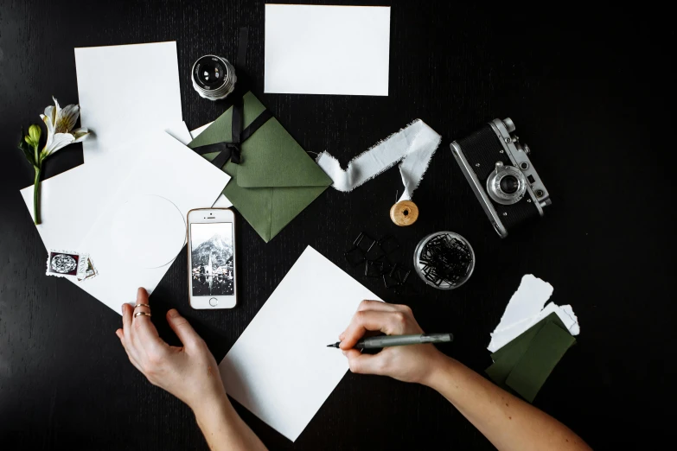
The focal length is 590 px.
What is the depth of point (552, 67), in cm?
75.6
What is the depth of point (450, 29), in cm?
74.6
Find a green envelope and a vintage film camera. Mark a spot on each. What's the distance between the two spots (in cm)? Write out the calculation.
Green envelope: at (266, 170), depth: about 73.1 cm
Vintage film camera: at (501, 174), depth: about 71.6 cm
Gap across the image: about 28.9 cm
Depth gap = 73.1 - 71.6 = 1.5 cm
Straight-line distance = sqrt(gap across the image^2 + depth gap^2) = sqrt(28.9^2 + 1.5^2) = 28.9 cm
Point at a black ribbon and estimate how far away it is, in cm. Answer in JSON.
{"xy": [238, 117], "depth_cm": 72.9}
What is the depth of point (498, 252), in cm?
74.8
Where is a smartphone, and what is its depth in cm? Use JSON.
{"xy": [212, 258], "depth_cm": 73.2}
